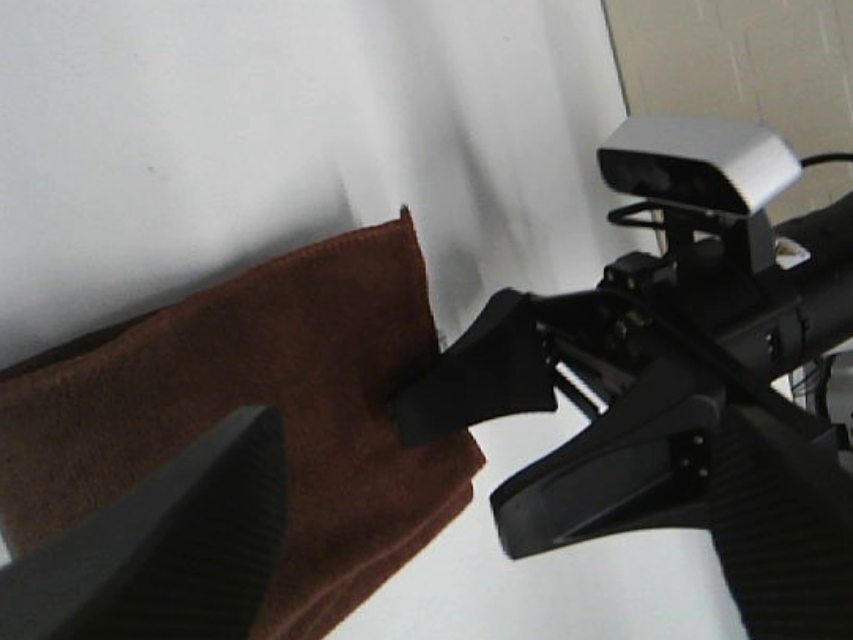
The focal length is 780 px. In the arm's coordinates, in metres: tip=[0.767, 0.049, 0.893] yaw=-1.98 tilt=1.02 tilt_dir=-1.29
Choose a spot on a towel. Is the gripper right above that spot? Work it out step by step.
Towel: at (237, 386)
Spot straight below the gripper: (38, 443)
Error right in the picture ≈ 0.059 m
Error up in the picture ≈ 0.017 m
Picture right, in the arm's axes = (cos(yaw), sin(yaw)) = (cos(-1.98), sin(-1.98)) = (-0.398, -0.917)
Picture up, in the arm's axes = (-sin(yaw), cos(yaw)) = (0.917, -0.398)
Move = error right × picture right + error up × picture up = 0.059 × (-0.398, -0.917) + 0.017 × (0.917, -0.398) = (-0.008, -0.061) m
Target = tip + move = (0.767, 0.049) + (-0.008, -0.061) = (0.759, -0.012) m
Length of the move = √((-0.008)² + (-0.061)²) = 0.062 m
Lined up (within 0.02 m)? 0.062 ≥ 0.02, so no
